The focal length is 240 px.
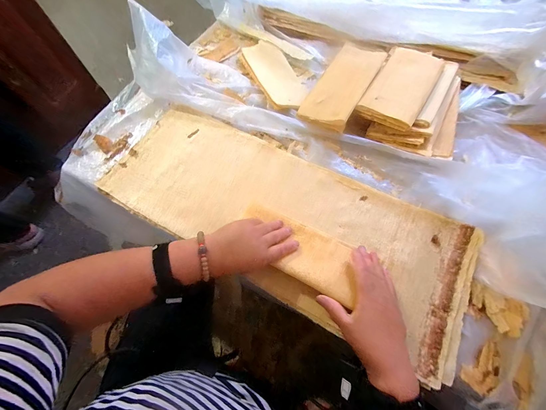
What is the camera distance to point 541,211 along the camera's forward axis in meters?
0.361

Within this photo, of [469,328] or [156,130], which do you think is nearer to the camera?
[469,328]

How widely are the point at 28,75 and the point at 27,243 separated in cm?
64.4

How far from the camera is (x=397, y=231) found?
0.460m

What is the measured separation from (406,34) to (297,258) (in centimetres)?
67.2

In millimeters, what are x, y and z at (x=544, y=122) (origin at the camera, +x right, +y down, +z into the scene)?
(638, -193, 568)

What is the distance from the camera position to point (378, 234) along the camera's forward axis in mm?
459

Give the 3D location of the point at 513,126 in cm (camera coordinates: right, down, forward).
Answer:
(57.3, -18.7, 57.8)

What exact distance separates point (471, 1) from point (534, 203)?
2.395 feet

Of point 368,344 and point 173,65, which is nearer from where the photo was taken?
point 368,344

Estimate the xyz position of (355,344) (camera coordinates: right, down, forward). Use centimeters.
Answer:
(11.7, 19.8, 34.3)

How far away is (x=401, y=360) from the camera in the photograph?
31.9 centimetres

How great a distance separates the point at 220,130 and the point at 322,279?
15.42 inches

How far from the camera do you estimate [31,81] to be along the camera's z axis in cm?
93.2

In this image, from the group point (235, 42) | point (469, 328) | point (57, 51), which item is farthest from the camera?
point (57, 51)

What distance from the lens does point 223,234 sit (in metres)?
0.380

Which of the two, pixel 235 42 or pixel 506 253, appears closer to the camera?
pixel 506 253

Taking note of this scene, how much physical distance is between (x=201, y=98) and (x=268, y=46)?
10.48 inches

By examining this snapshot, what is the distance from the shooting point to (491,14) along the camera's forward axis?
23.00 inches

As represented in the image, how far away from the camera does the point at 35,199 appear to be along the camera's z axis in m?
1.159

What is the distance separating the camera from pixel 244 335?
2.695 feet

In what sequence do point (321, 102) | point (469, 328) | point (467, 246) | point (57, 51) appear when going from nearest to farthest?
point (469, 328) < point (467, 246) < point (321, 102) < point (57, 51)

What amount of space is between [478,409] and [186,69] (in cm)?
87.6
